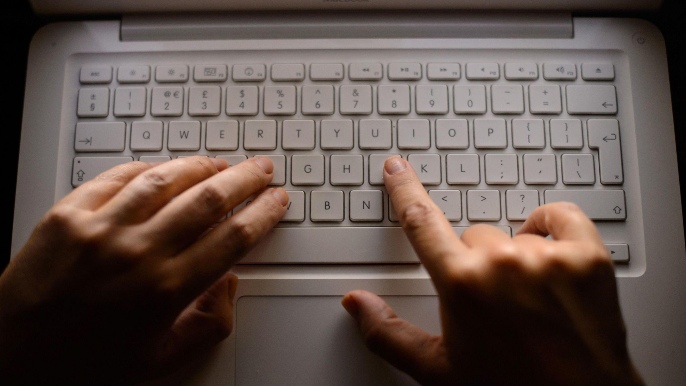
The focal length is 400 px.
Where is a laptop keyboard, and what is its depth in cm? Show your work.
Position in the image: (372, 123)
Edge pixels: (79, 115), (619, 148)
Size in pixels = √((619 − 79)² + (148 − 115)²) = 541 px
Real size ≈ 27.0 cm
Distance from the camera = focal length × real size ÷ size in pixels = 400 × 27.0 ÷ 541 = 20.0 cm
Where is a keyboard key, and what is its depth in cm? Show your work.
Position in the image: (593, 202)
Edge pixels: (543, 192), (626, 208)
Size in pixels = √((626 − 543)² + (208 − 192)²) = 85 px
Real size ≈ 4.1 cm
Distance from the camera = focal length × real size ÷ size in pixels = 400 × 4.1 ÷ 85 = 19.3 cm
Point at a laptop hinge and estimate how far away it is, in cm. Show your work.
Position in the image: (343, 25)
Edge pixels: (120, 32), (570, 25)
Size in pixels = √((570 − 120)² + (32 − 25)²) = 450 px
Real size ≈ 23.7 cm
Distance from the camera = focal length × real size ÷ size in pixels = 400 × 23.7 ÷ 450 = 21.1 cm
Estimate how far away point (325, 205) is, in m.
0.195
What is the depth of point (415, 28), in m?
0.212
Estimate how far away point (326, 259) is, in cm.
19.2
